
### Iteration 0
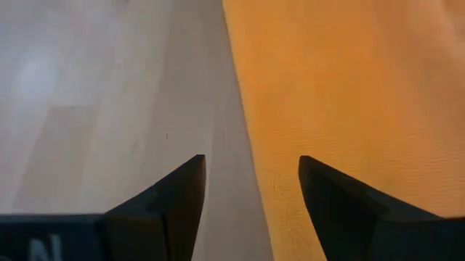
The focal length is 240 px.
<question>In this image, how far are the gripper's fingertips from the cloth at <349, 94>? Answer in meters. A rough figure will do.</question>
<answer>Around 0.10 m</answer>

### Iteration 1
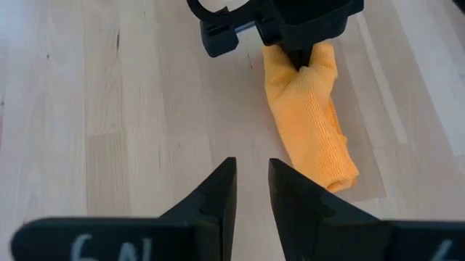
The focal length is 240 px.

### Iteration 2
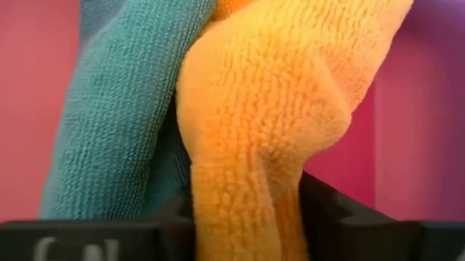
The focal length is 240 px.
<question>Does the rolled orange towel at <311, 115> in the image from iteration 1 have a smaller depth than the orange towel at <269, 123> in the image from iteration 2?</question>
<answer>No</answer>
